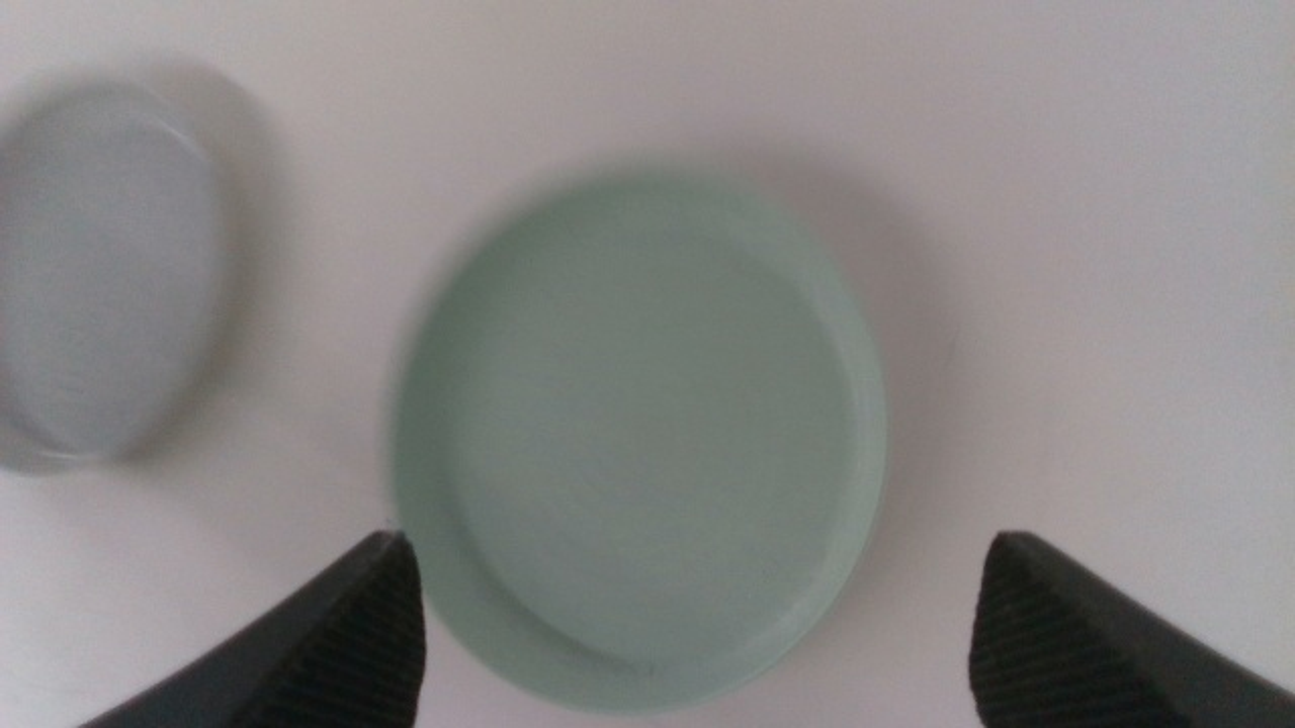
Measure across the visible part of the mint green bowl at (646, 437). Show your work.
Physical size ≈ 19.2 cm
Edge pixels: (393, 441), (885, 441)
Size in the image = 885 - 393 = 492 px
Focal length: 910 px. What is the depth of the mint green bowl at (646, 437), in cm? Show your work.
Distance = focal length * physical size / size in the image = 910 * 19.2 / 492 = 35.5 cm
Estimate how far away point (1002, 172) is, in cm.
33.6
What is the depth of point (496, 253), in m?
0.389
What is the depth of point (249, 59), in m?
0.474
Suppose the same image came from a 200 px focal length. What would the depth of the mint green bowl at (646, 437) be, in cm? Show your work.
Distance = focal length * physical size / size in the image = 200 * 19.2 / 492 = 7.8 cm
